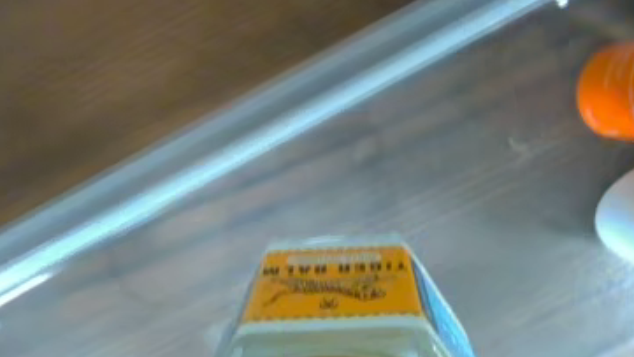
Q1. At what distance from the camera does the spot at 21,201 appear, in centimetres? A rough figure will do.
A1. Approximately 18 cm.

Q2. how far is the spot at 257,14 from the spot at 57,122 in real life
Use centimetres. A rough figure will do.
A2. My estimate is 7 cm.

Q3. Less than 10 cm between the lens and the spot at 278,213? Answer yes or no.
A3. No

